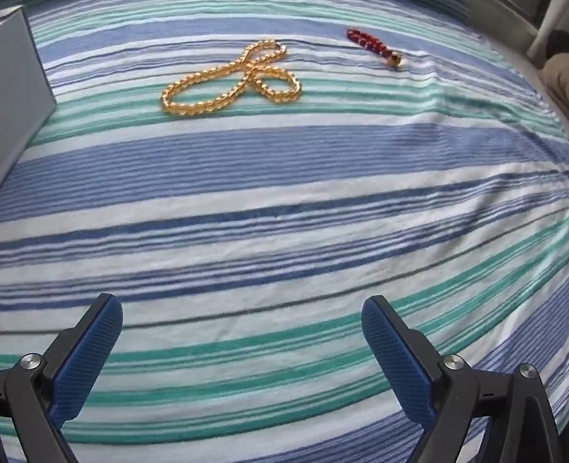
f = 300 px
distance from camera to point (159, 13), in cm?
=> 27.5
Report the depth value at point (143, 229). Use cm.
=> 15.6
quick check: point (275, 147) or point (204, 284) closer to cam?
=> point (204, 284)
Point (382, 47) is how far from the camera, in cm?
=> 28.9
